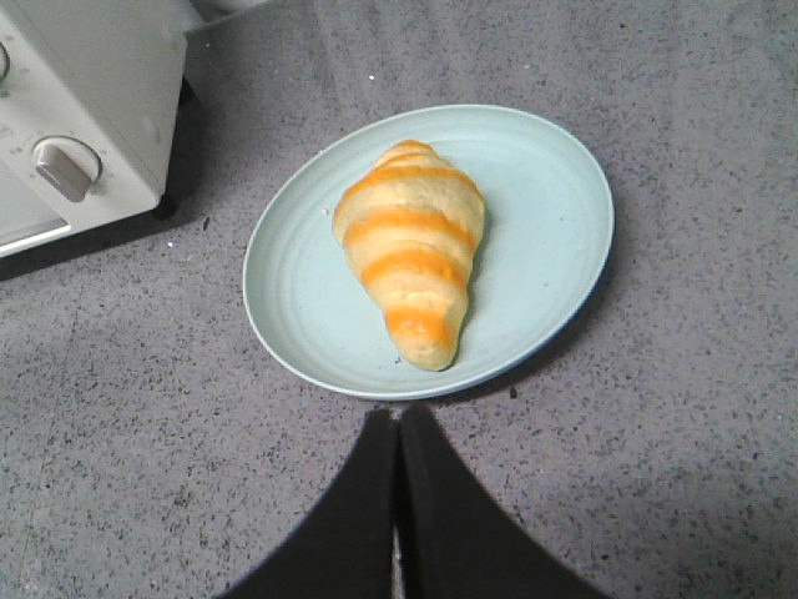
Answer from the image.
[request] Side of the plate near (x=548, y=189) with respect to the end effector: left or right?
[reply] right
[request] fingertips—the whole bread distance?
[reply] approx. 18.6 cm
